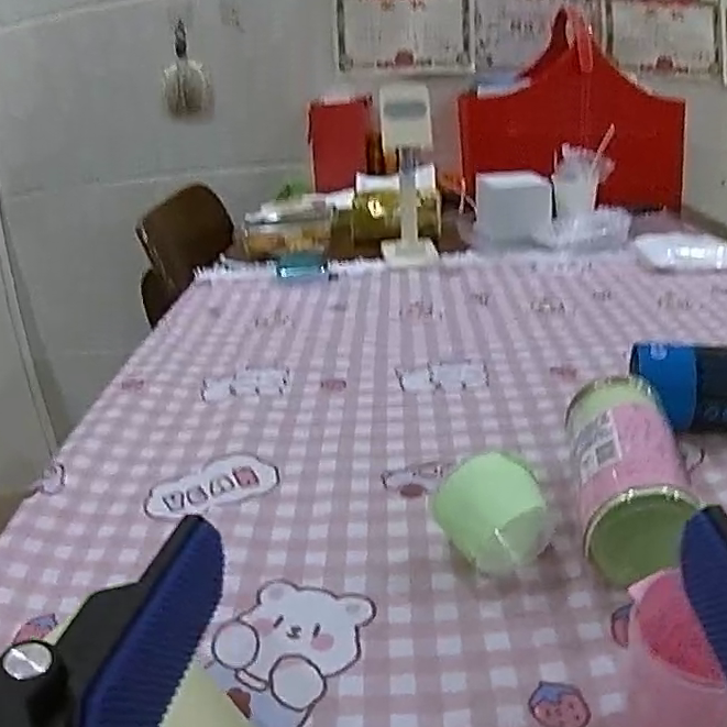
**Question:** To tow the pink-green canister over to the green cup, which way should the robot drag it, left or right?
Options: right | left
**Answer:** left

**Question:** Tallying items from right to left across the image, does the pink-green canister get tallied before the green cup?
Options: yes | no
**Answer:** yes

